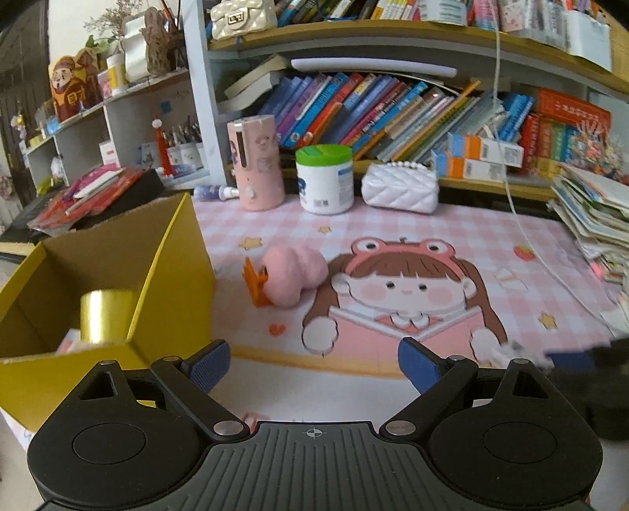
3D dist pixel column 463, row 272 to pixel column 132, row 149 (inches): 37.1
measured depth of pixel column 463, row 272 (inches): 13.1
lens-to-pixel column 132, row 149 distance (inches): 28.9
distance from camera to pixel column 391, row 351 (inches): 10.0
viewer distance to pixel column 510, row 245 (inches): 14.7
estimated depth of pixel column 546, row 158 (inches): 19.0
